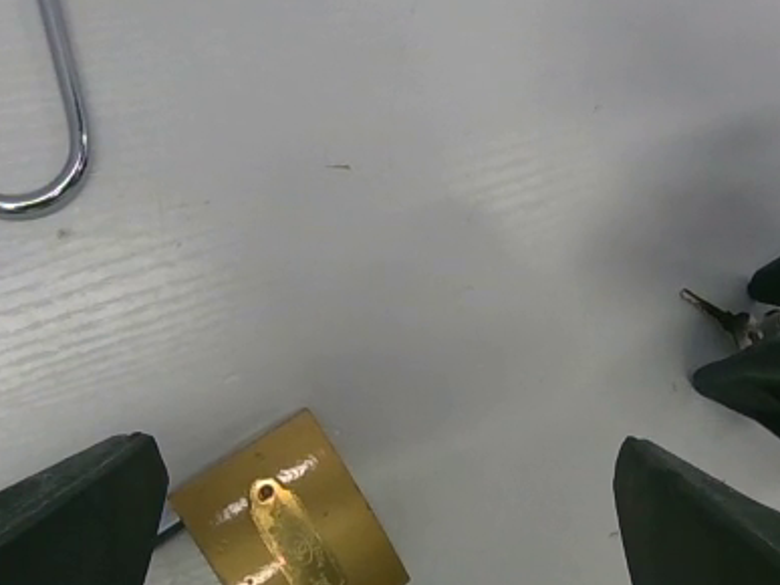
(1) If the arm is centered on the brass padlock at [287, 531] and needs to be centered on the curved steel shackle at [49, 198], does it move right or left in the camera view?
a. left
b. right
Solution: a
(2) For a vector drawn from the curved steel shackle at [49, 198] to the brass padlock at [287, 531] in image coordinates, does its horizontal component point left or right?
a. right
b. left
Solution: a
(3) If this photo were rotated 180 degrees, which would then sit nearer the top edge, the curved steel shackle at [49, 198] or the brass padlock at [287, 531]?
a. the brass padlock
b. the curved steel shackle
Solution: a
